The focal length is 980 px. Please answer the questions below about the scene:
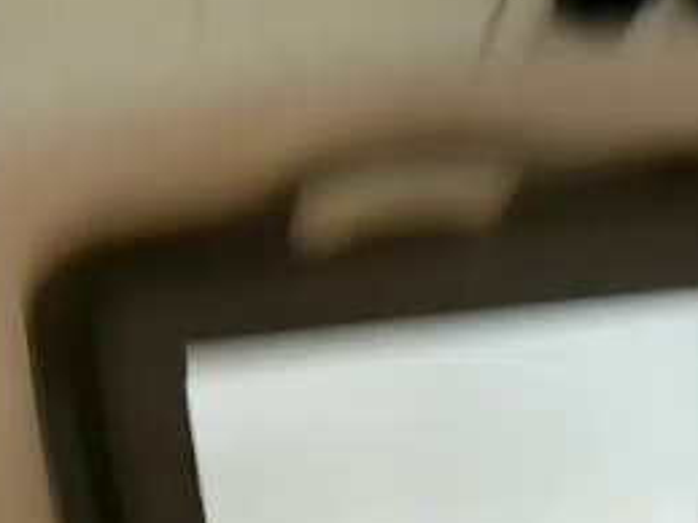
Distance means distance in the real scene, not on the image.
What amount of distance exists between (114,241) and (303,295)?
3.01 inches

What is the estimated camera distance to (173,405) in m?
0.374

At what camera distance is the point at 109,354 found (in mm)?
377

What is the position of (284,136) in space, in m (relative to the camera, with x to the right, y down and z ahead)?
(-0.026, -0.050, 0.384)

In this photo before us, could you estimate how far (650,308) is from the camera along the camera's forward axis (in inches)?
14.52

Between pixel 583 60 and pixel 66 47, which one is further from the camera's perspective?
pixel 66 47

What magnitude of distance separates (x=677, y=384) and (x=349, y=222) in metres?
0.144

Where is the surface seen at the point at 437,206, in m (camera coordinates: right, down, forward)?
(0.034, -0.021, 0.372)

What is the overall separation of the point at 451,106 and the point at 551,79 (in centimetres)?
4.2

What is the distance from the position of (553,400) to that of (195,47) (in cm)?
106.1

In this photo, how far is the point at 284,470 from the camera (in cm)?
37.0

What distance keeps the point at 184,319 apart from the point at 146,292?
18 mm

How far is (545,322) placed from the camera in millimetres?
370

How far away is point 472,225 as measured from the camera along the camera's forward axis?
37.3 centimetres

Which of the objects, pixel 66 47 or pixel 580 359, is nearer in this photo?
pixel 580 359

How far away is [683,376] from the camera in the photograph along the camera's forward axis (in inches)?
14.42

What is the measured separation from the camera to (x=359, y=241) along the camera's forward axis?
1.228 ft

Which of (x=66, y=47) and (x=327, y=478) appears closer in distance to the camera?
(x=327, y=478)

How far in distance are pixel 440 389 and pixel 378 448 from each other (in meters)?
0.033

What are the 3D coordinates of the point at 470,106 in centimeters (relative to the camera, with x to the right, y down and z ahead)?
(4.7, -6.2, 38.0)

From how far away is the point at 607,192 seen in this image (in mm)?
362
